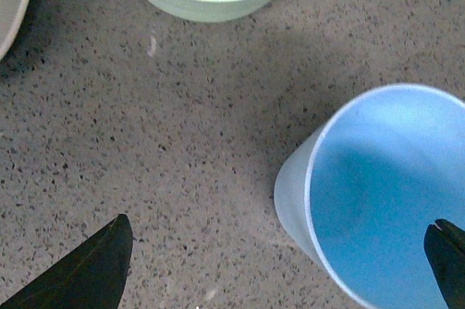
what's the forward distance to the cup at column 406, row 157 from the fingertips along the tool axis ~6.5 cm
Which way to the cup at column 406, row 157 from the tool tip, left or right? right
